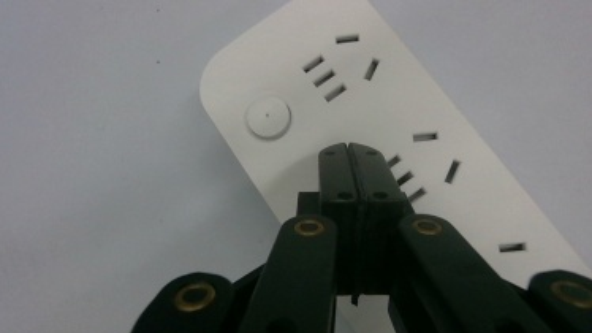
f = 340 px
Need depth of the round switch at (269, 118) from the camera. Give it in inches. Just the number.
4.4
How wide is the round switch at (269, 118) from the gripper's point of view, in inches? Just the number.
0.6
